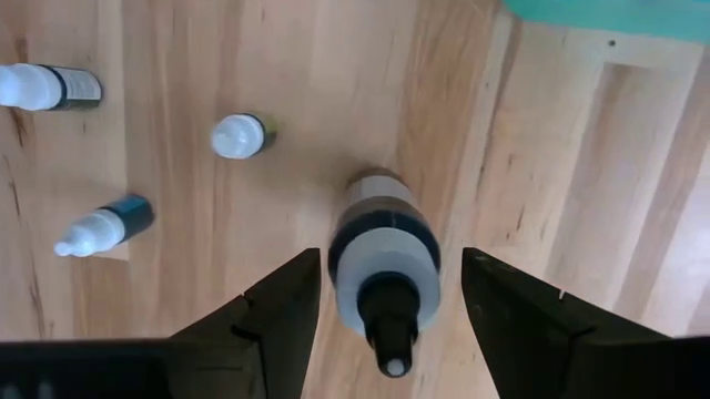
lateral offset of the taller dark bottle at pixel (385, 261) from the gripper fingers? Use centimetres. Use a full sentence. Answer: Seen from the wrist camera, the taller dark bottle at pixel (385, 261) is offset from the fingertips by 0.4 centimetres left.
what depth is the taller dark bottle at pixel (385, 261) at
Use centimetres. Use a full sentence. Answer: The taller dark bottle at pixel (385, 261) appears at a camera distance of 9.1 centimetres.
